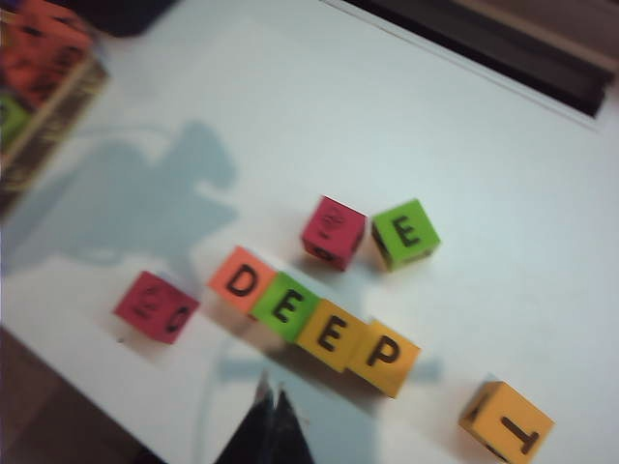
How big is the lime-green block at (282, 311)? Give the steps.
True size ~ 4.9 cm
Edges: (270, 328), (301, 285)
Size in the image = sqrt((301 - 270)**2 + (328 - 285)**2) = 53 px
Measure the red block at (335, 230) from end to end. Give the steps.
True size ~ 6.1 cm
Edges: (320, 258), (348, 207)
Size in the image = sqrt((348 - 320)**2 + (258 - 207)**2) = 58 px
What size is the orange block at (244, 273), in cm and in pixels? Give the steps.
True size ~ 4.9 cm
Edges: (226, 299), (257, 258)
Size in the image = sqrt((257 - 226)**2 + (299 - 258)**2) = 51 px
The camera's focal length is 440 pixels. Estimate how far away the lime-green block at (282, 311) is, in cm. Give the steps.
Distance = focal length * true size / size in the image = 440 * 4.9 / 53 = 40.7 cm
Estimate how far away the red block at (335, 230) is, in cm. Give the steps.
Distance = focal length * true size / size in the image = 440 * 6.1 / 58 = 46.3 cm
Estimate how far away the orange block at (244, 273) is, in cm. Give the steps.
Distance = focal length * true size / size in the image = 440 * 4.9 / 51 = 42.3 cm
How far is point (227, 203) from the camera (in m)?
0.507
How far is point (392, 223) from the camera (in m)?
0.435
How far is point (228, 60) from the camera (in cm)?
56.7
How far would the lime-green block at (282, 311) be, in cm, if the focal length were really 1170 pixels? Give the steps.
Distance = focal length * true size / size in the image = 1170 * 4.9 / 53 = 108.2 cm
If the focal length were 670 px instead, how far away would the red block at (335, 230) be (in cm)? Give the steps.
Distance = focal length * true size / size in the image = 670 * 6.1 / 58 = 70.5 cm
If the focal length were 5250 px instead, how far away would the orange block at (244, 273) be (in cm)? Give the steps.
Distance = focal length * true size / size in the image = 5250 * 4.9 / 51 = 504.4 cm
